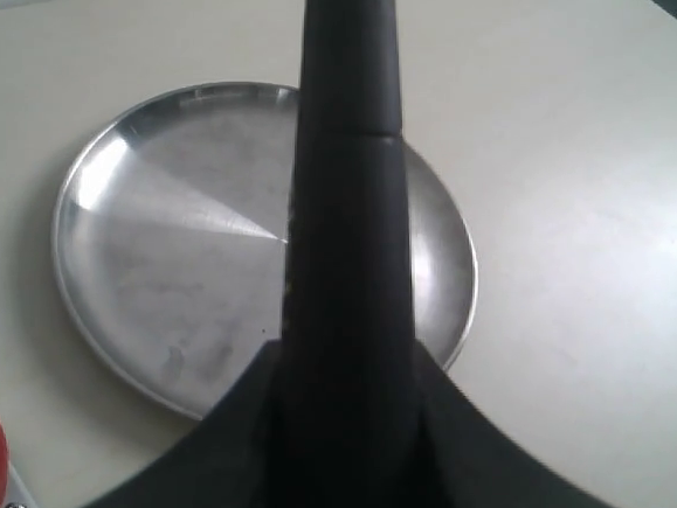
[request] depth from camera for the dark handle at (349,206)
[reply] 3.8 in.
[request] what is distance of the point at (588,187) to the camera
[reply] 19.0 in.
[request] From this vantage point, how far off is the point at (54,109)?
[reply] 15.7 in.
[request] From the camera, how far is the plate at (168,241)?
[reply] 13.8 in.
